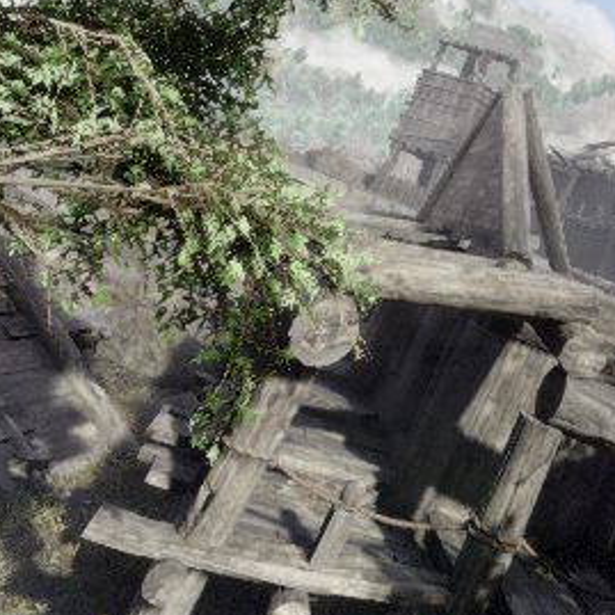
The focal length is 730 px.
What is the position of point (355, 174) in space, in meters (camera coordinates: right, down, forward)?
(2.53, -6.70, 36.53)

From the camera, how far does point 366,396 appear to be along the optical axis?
13.3 meters

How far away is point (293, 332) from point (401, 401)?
16.9ft

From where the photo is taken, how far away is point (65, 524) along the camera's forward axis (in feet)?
41.0

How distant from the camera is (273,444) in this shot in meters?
6.90

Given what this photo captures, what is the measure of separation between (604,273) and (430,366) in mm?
21108

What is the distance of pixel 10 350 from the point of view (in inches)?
589

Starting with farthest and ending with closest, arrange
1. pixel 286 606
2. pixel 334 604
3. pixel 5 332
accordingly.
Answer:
pixel 5 332 → pixel 334 604 → pixel 286 606

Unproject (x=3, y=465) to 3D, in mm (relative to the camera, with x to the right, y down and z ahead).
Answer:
(-4431, 2208, 13130)

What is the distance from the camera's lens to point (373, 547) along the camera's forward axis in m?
8.06

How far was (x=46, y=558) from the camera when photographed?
37.9 ft

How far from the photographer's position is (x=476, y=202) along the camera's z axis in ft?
39.7

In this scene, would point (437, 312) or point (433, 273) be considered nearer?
point (433, 273)

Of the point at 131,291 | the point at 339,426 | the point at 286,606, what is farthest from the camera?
the point at 131,291

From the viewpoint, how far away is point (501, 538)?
22.0ft

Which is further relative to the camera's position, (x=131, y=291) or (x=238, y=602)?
(x=131, y=291)

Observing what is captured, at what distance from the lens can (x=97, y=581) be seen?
449 inches

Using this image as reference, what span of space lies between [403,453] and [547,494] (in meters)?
1.85

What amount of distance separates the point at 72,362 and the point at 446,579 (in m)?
10.3

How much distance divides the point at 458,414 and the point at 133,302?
13575mm

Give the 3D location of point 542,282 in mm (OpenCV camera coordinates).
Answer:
(2272, -230, 6826)

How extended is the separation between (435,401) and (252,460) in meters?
2.93

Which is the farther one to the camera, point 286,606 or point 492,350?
point 492,350
